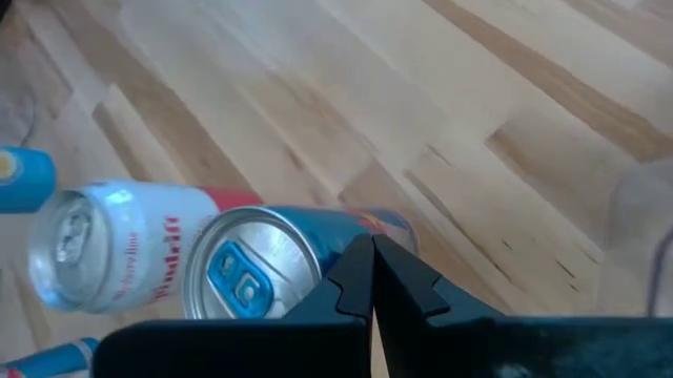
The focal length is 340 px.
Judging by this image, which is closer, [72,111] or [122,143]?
[122,143]

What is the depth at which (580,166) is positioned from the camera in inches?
7.28

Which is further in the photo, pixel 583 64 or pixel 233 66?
pixel 233 66

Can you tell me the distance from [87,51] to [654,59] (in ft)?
1.528

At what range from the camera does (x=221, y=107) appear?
0.279 meters

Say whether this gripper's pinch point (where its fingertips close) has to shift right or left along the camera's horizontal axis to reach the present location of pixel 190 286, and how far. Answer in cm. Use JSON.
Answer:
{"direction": "left", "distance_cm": 6.5}

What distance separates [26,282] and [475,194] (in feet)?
1.499

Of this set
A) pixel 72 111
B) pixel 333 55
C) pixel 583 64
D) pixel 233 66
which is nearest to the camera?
pixel 583 64

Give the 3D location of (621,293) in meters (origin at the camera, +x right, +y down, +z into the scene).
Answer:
(0.144, 0.054, 0.175)

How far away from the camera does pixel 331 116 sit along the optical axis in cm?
24.2

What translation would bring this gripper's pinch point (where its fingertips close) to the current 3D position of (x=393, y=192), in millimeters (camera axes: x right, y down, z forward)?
(22, -17, 113)

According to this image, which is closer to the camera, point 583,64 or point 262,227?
point 262,227

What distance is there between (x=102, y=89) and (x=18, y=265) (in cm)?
21.8

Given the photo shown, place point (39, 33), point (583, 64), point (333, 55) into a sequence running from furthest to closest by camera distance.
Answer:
point (39, 33)
point (333, 55)
point (583, 64)

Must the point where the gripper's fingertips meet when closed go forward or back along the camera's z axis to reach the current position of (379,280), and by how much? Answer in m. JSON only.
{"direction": "back", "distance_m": 0.021}

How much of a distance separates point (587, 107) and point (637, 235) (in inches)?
2.83

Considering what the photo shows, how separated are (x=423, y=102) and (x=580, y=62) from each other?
8.8 centimetres

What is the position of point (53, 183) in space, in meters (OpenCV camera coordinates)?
(-0.293, -0.007, 0.340)

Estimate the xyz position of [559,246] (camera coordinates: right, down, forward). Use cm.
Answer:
(11.9, 3.1, 18.6)

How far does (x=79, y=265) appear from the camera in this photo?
14.9 cm

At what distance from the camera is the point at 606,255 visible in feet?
0.585

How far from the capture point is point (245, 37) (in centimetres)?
27.5

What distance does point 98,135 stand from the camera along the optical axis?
0.334m

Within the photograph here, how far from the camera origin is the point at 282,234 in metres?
0.108

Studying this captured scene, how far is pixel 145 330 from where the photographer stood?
0.112ft

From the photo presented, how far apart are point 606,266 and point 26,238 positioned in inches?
20.35

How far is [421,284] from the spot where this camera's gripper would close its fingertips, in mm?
39
